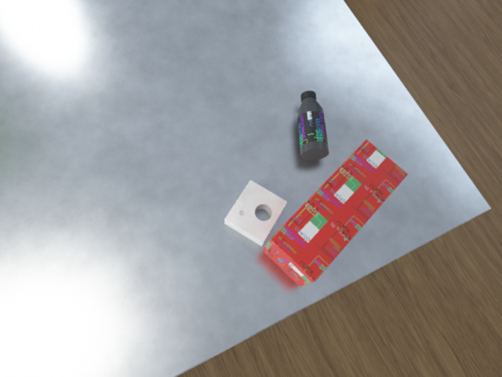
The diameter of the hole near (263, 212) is 0.030 m.
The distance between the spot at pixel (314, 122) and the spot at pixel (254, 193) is 0.173 m.
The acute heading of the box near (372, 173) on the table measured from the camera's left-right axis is 46°.
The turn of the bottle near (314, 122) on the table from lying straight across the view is 88°.
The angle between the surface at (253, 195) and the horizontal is 0°.
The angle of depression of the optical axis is 70°.
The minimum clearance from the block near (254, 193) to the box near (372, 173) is 0.006 m.
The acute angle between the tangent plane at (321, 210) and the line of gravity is 90°.
